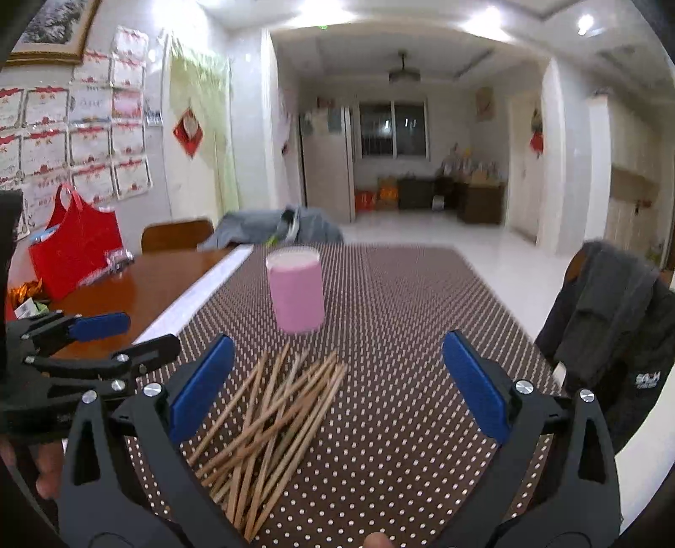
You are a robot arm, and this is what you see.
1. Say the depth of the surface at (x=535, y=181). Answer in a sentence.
It's about 262cm away.
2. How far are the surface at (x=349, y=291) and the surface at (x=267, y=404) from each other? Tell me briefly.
Around 29cm.
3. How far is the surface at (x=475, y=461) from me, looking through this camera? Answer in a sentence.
It's about 16cm away.
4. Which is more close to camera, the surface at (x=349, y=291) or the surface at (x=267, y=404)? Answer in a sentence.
It looks like the surface at (x=267, y=404) is nearer.
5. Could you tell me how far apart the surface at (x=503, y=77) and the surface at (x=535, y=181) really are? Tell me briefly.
approx 169cm
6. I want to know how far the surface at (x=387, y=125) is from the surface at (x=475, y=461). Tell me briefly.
Close to 501cm.
